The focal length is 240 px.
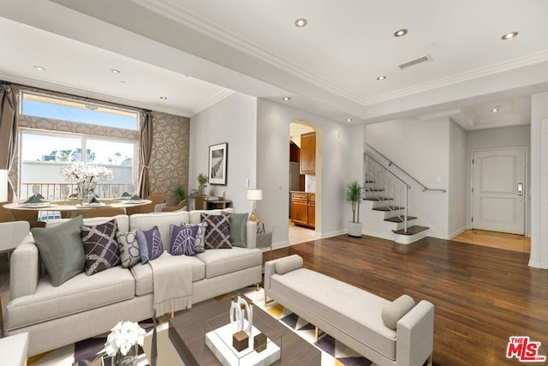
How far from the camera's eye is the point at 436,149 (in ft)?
19.9

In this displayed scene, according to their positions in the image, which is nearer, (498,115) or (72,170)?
(72,170)

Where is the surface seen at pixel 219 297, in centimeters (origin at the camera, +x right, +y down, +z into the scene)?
(-64, 135, 288)

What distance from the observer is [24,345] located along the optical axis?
1412mm

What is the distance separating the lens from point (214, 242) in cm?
310

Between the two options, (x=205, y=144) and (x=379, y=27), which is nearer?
(x=379, y=27)

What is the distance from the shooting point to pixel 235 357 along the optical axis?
137cm

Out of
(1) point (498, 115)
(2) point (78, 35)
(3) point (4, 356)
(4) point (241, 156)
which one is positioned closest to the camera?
(3) point (4, 356)

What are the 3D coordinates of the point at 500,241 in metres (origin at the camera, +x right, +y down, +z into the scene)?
(5.15, 1.32, 5.56)

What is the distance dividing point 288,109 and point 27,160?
5667 mm

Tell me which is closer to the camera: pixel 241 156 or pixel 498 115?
pixel 241 156

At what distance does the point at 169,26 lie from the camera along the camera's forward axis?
275 centimetres

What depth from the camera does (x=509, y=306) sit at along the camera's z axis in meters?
2.67

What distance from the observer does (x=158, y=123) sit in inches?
267

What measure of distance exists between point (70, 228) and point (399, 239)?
5.57 m

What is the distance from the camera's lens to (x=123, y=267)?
2.44 meters

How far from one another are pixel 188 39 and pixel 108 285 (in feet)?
8.97

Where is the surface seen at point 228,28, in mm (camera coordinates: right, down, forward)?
(-577, -1942, 3084)

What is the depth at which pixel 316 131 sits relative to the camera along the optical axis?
5711mm

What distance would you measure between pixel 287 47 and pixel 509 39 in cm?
291

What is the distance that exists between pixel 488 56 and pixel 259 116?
3.63 metres

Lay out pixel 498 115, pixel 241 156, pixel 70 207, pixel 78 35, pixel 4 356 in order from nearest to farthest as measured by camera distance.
pixel 4 356, pixel 78 35, pixel 70 207, pixel 241 156, pixel 498 115

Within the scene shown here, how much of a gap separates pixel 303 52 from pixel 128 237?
3.35 meters
